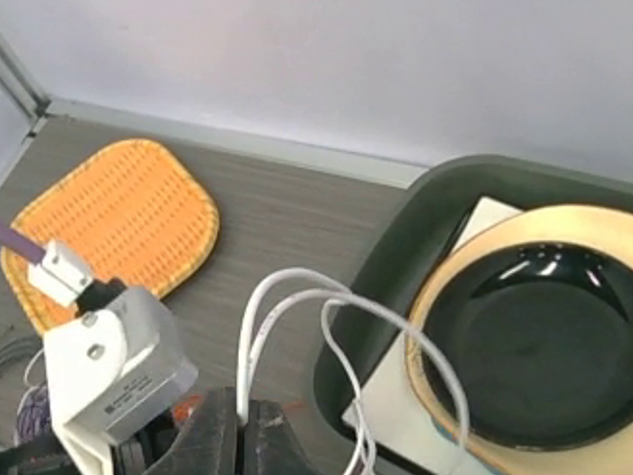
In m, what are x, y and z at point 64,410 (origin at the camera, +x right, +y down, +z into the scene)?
(-0.081, 0.055, 0.231)

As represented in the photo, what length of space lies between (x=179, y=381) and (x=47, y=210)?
0.542 metres

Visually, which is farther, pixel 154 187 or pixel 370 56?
pixel 154 187

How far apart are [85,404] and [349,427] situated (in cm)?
31.6

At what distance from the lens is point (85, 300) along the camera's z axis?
263 millimetres

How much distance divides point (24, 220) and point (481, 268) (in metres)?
0.454

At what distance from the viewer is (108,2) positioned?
0.692 meters

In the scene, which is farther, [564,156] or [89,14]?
[89,14]

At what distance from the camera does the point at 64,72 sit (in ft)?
2.722

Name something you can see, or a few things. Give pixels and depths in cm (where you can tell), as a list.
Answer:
- dark purple coil (31, 416): 60.9 cm
- white cable (301, 297)

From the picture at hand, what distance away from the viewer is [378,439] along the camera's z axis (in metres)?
0.508

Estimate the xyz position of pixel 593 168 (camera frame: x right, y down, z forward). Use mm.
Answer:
(209, -51, 599)

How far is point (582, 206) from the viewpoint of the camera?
53.4 cm

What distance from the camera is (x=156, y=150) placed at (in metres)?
0.739

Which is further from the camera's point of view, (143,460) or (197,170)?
(197,170)

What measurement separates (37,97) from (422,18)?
52.5 centimetres

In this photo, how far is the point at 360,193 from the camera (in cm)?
67.7

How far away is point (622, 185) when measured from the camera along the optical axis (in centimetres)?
54.0
